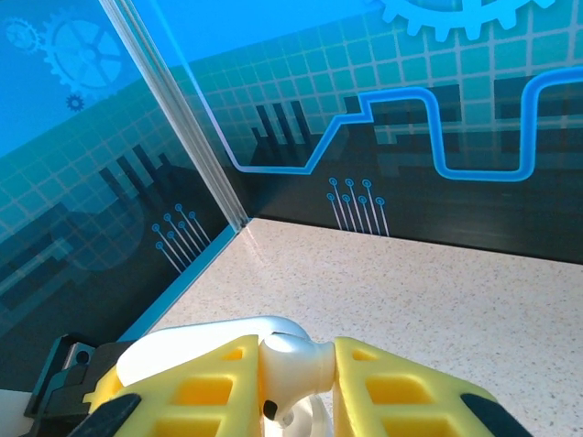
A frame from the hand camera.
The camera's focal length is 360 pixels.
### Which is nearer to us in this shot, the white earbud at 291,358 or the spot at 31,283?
white earbud at 291,358

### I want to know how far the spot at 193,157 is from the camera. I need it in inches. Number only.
34.1

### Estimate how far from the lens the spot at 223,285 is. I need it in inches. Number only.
30.6

